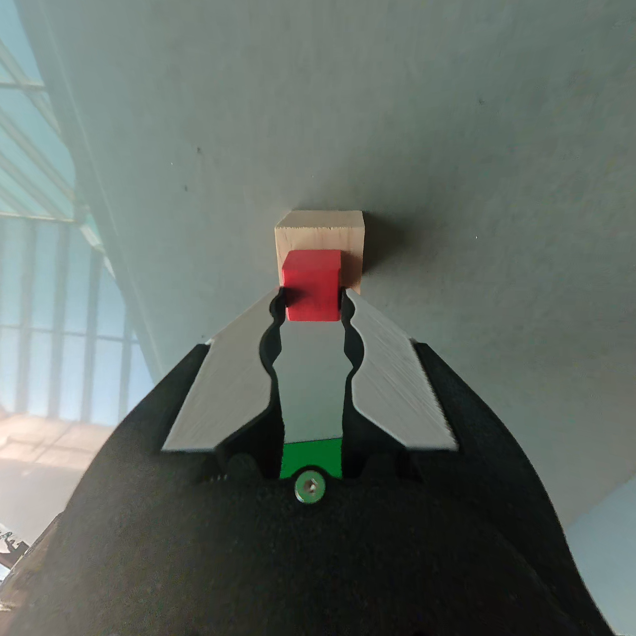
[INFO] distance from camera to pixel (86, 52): 156 mm
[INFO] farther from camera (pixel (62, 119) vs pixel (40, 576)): Pixel (40, 576)
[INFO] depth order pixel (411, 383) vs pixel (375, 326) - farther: Pixel (375, 326)
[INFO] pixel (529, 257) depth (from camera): 191 mm
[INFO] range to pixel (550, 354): 232 mm
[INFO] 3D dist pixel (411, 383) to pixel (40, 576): 744 mm
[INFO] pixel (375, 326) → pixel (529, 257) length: 163 mm
